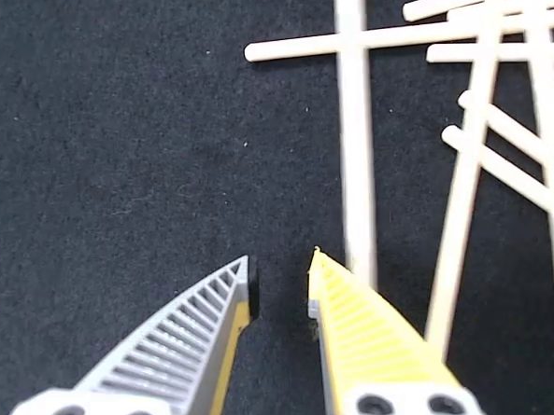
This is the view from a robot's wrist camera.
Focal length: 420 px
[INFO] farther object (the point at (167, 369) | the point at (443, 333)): The point at (443, 333).
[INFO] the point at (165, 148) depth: 15.2 cm.
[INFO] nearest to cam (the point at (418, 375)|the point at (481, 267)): The point at (418, 375).
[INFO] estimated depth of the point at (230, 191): 14.7 cm.
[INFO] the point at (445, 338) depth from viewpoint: 13.2 cm.
